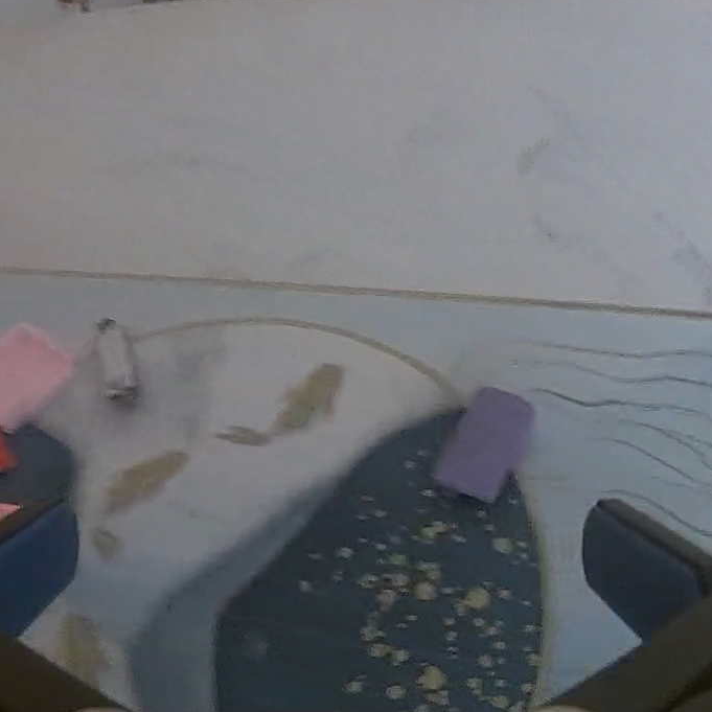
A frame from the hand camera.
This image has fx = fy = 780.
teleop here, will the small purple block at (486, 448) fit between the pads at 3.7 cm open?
yes

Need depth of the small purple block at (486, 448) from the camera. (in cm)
25.0 cm

